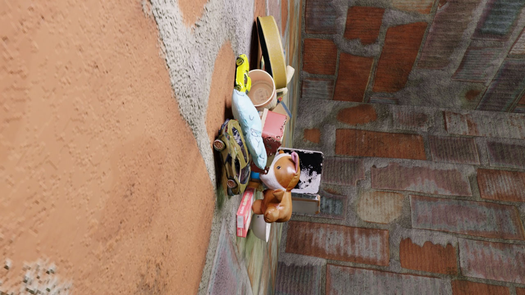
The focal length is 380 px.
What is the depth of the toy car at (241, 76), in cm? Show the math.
Edges: (244, 54), (242, 92)
Real size ≈ 8.4 cm
Size in pixels = √((244 - 242)² + (92 - 54)²) = 38 px
Distance = focal length × real size / size in pixels = 380 × 8.4 / 38 = 84.0 cm
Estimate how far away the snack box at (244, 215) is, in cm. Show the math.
Edges: (249, 186), (239, 236)
Real size ≈ 14.2 cm
Size in pixels = √((249 - 239)² + (236 - 186)²) = 51 px
Distance = focal length × real size / size in pixels = 380 × 14.2 / 51 = 105.8 cm
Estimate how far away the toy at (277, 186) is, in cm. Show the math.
Edges: (282, 150), (267, 222)
Real size ≈ 20.2 cm
Size in pixels = √((282 - 267)² + (222 - 150)²) = 74 px
Distance = focal length × real size / size in pixels = 380 × 20.2 / 74 = 103.7 cm
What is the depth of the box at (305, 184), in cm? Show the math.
Edges: (301, 149), (301, 214)
Real size ≈ 20.0 cm
Size in pixels = 214 - 149 = 65 px
Distance = focal length × real size / size in pixels = 380 × 20.0 / 65 = 116.9 cm
